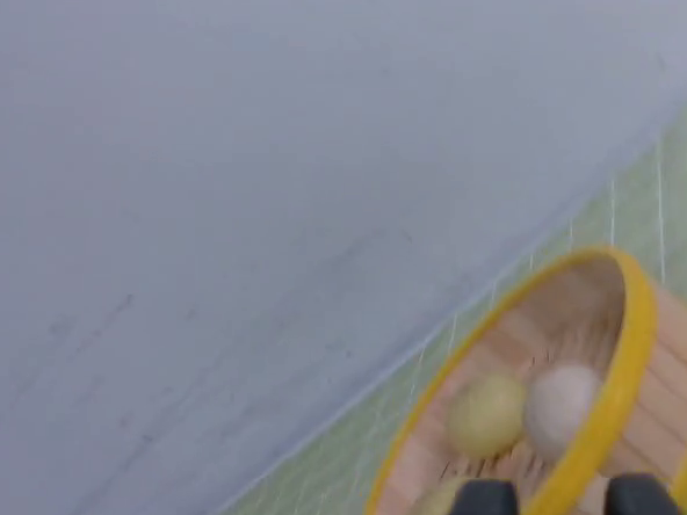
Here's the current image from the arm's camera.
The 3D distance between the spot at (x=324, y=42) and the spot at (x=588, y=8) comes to 21 centimeters.
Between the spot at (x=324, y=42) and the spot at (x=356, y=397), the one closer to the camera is the spot at (x=324, y=42).
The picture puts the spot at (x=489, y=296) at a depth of 90 centimeters.
